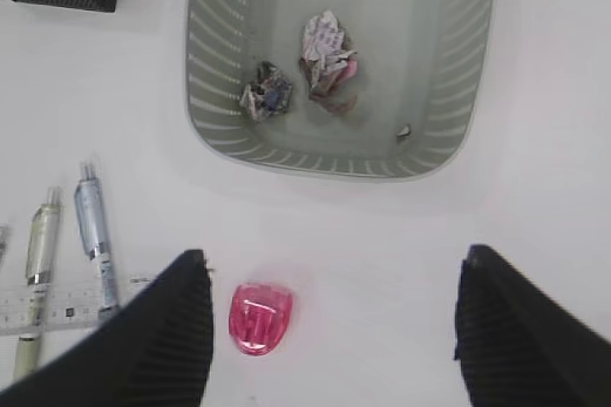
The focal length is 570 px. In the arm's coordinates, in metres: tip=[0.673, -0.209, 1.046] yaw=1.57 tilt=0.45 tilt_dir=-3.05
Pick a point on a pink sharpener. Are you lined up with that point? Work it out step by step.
Pink sharpener: pixel (262, 306)
Where the gripper would land: (342, 191)
Gap right in the picture ≈ -0.050 m
Gap up in the picture ≈ -0.069 m
Picture right, in the arm's axes = (cos(yaw), sin(yaw)) = (cos(1.57), sin(1.57)) = (0.001, 1.000)
Picture up, in the arm's axes = (-sin(yaw), cos(yaw)) = (-1.000, 0.001)
Move = gap right · picture right + gap up · picture up = -0.050 · (0.001, 1.000) + (-0.069) · (-1.000, 0.001) = (0.069, -0.050) m
New position = tip + move = (0.673, -0.209) + (0.069, -0.050) = (0.742, -0.259) m
Length of the move = √(0.069² + (-0.050)²) = 0.085 m
Lined up (within 0.02 m)? 0.085 ≥ 0.02, so no
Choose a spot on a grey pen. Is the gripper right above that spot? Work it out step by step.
Grey pen: pixel (90, 209)
Where the gripper would land: (342, 191)
Gap right in the picture ≈ -0.162 m
Gap up in the picture ≈ -0.009 m
Picture right, in the arm's axes = (cos(yaw), sin(yaw)) = (cos(1.57), sin(1.57)) = (0.001, 1.000)
Picture up, in the arm's axes = (-sin(yaw), cos(yaw)) = (-1.000, 0.001)
Move = gap right · picture right + gap up · picture up = -0.162 · (0.001, 1.000) + (-0.009) · (-1.000, 0.001) = (0.009, -0.162) m
New position = tip + move = (0.673, -0.209) + (0.009, -0.162) = (0.682, -0.371) m
Length of the move = √(0.009² + (-0.162)²) = 0.162 m
Lined up (within 0.02 m)? 0.162 ≥ 0.02, so no
